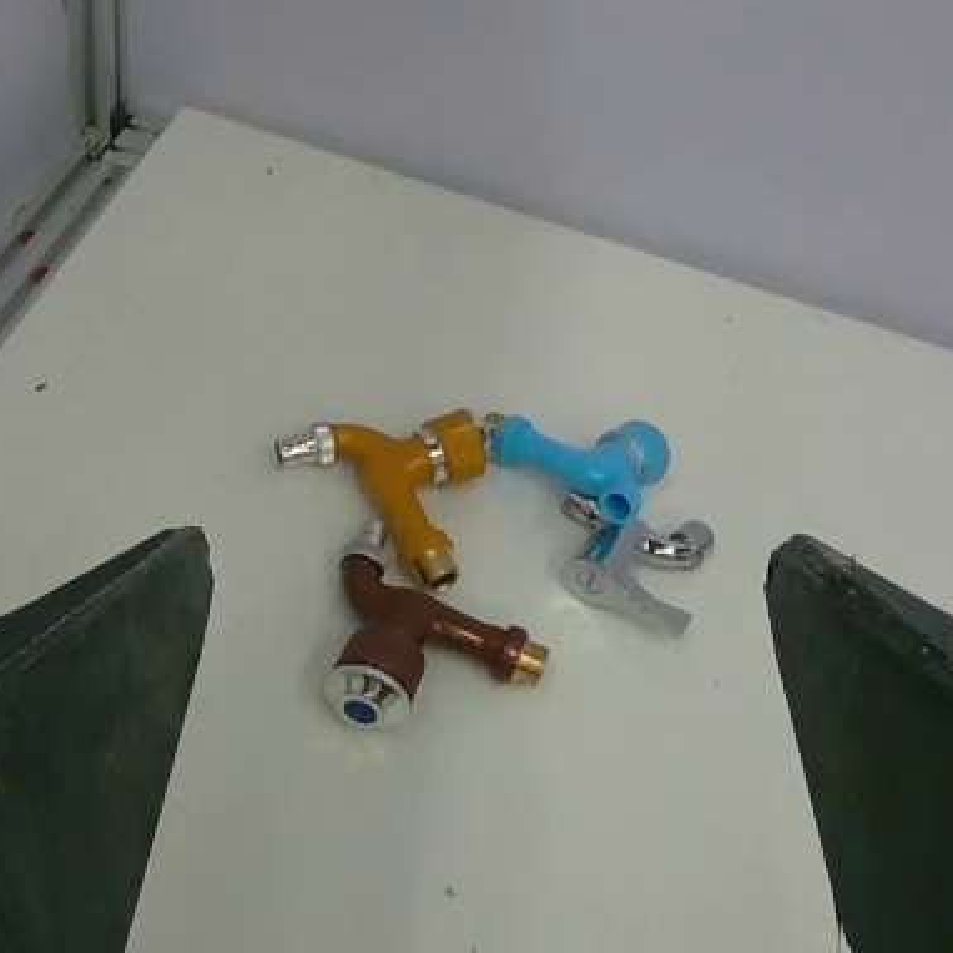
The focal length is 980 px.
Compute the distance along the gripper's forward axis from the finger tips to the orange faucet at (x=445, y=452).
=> 24.1cm.
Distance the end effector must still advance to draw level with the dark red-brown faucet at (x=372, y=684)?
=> 10.6cm.
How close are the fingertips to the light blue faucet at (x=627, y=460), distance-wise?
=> 38.3cm.
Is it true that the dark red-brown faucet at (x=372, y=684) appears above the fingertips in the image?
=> No.
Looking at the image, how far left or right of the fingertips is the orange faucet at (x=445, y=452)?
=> Left: 2.0cm.
